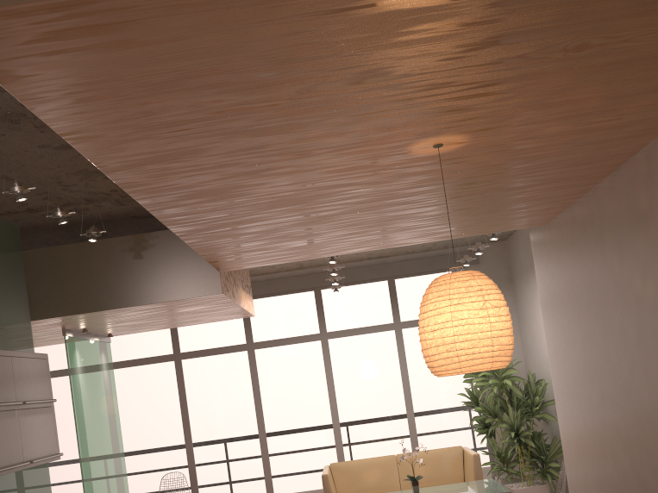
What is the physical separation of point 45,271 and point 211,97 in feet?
13.3

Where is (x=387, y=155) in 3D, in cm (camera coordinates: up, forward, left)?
(41, 356, -27)

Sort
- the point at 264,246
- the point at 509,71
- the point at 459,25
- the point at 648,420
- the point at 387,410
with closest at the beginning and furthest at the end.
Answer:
the point at 459,25
the point at 509,71
the point at 648,420
the point at 264,246
the point at 387,410

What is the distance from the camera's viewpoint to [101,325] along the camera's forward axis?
6997 mm

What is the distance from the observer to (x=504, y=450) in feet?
30.1

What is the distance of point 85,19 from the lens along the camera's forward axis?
2006 millimetres

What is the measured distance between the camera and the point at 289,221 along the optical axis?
461 cm

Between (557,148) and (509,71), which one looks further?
(557,148)

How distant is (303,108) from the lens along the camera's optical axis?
2.83m

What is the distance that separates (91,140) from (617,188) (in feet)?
9.98

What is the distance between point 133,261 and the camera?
241 inches

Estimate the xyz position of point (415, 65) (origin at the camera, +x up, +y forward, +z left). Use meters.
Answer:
(0.58, 2.60, -0.28)

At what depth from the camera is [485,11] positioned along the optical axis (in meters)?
2.29

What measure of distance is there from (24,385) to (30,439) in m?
0.35

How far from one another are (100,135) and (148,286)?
3.41m

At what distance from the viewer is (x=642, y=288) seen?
4274 mm

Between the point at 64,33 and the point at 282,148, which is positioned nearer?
the point at 64,33

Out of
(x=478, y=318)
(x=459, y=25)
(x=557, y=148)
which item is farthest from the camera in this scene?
(x=557, y=148)

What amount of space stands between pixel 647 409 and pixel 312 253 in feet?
8.62

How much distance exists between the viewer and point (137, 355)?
10.4 m

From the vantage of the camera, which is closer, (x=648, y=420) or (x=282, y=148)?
(x=282, y=148)

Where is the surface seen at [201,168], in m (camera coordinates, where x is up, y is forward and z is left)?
(0.33, 3.35, 0.55)

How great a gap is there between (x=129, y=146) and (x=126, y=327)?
479 centimetres
